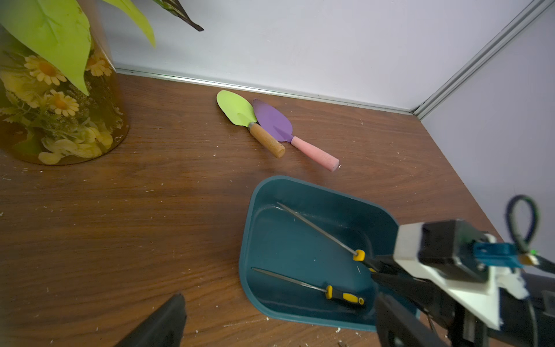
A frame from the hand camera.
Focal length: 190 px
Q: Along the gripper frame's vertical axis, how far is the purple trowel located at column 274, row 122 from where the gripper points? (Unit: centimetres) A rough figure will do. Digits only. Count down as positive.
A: -2
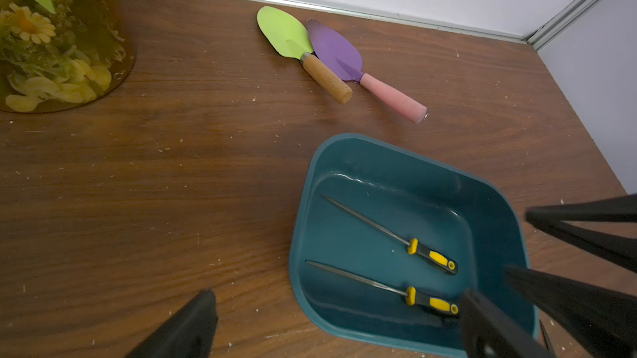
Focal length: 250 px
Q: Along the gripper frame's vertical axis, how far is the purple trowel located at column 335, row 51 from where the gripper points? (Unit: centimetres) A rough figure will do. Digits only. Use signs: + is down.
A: -5
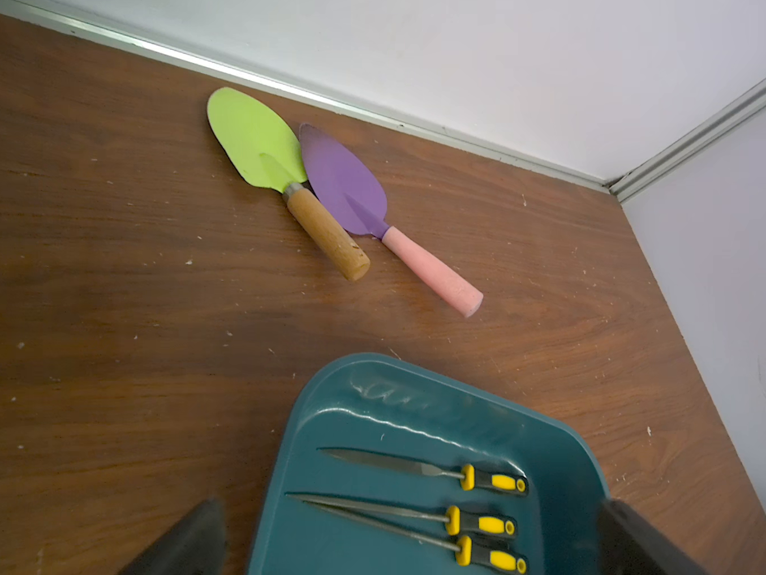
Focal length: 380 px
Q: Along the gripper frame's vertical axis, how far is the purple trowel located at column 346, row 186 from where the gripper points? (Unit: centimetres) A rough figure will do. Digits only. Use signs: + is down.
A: -1
